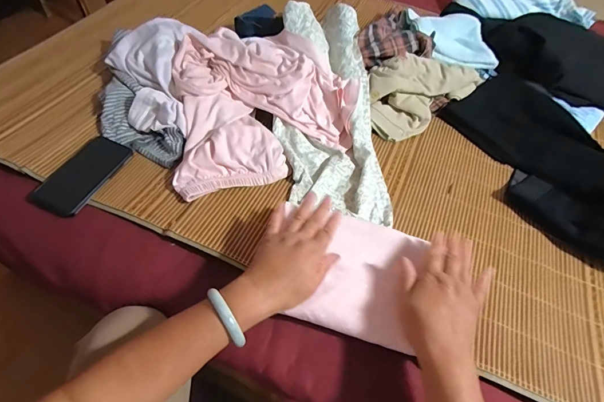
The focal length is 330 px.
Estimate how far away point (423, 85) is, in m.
0.694
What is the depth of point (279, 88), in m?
0.607
